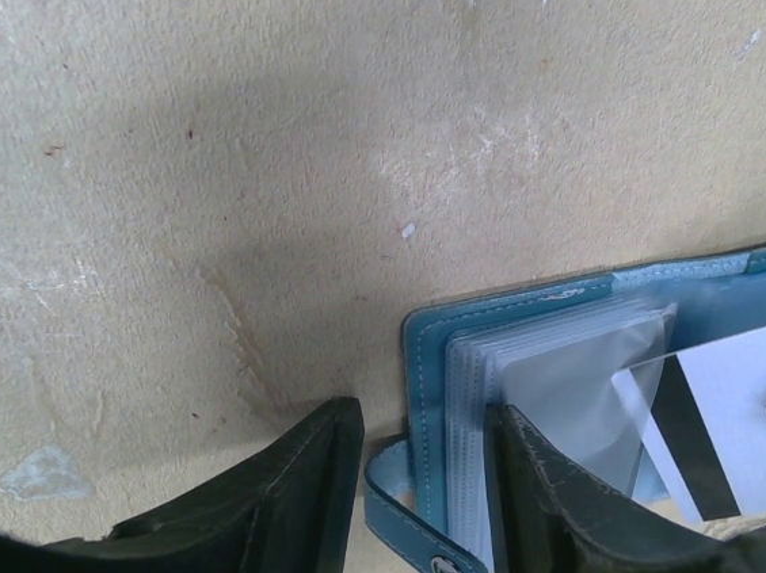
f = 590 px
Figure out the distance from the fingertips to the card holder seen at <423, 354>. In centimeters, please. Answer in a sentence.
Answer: Measured from the fingertips, the card holder seen at <423, 354> is 1.5cm away.
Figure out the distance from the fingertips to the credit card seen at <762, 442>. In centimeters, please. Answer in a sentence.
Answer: Measured from the fingertips, the credit card seen at <762, 442> is 10.2cm away.
